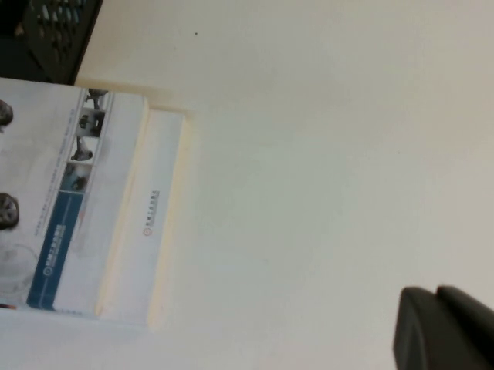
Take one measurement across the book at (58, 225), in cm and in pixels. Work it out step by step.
Real size ≈ 19.4 cm
Edge pixels: (49, 310), (75, 87)
Apparent size = √((75 − 49)² + (310 − 87)²) = 225 px
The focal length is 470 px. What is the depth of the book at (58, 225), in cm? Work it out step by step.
Depth = focal length × real size / apparent size = 470 × 19.4 / 225 = 40.5 cm
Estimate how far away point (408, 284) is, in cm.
38.5
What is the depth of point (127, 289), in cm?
37.3
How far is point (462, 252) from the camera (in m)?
0.394
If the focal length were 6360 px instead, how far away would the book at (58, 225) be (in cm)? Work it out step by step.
Depth = focal length × real size / apparent size = 6360 × 19.4 / 225 = 548.4 cm
